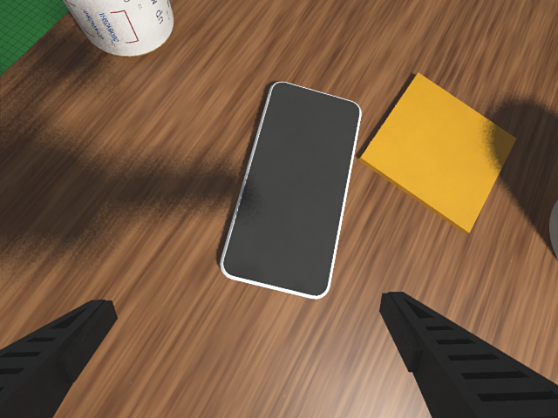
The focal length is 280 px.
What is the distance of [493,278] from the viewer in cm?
20.4

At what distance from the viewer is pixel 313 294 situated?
0.586ft

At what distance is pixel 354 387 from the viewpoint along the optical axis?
0.579ft

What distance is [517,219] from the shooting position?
21.7cm

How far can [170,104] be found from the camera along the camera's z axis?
0.676 ft

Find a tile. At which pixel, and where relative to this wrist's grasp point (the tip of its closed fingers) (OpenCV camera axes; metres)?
(439, 152), offset (0.136, -0.077, 0.122)

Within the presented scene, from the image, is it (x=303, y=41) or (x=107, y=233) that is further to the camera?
(x=303, y=41)

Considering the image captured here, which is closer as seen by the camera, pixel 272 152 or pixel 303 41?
pixel 272 152

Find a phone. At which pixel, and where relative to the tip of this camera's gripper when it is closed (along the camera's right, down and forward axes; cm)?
(294, 192), offset (2.1, -4.4, 9.7)

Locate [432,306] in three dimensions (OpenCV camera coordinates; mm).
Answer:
(106, 67, 194)

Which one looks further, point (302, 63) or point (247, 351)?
point (302, 63)

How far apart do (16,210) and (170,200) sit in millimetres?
94

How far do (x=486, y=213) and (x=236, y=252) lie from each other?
19.2 cm

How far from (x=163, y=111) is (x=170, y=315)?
0.467ft

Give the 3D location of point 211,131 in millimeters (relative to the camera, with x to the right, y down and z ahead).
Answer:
(-50, -57, 205)

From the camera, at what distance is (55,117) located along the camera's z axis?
194mm

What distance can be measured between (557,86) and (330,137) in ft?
0.745

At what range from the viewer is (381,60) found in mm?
238

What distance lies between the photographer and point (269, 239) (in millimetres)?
183
